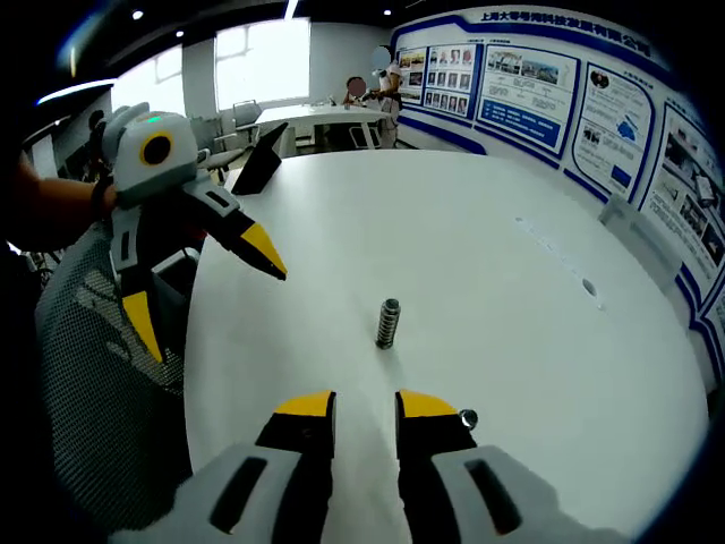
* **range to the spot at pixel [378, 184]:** 47.6 centimeters.
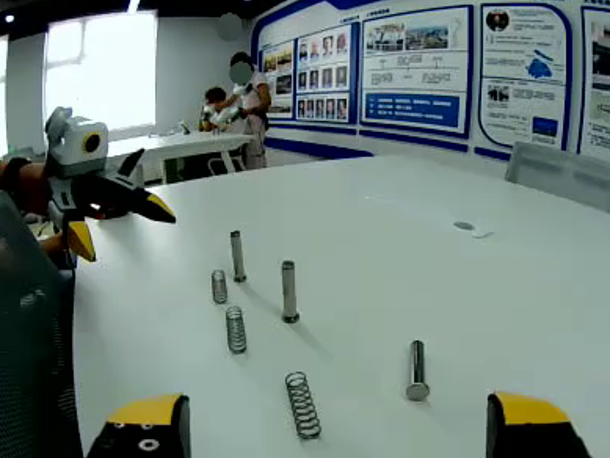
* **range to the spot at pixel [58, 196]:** 27.6 centimeters.
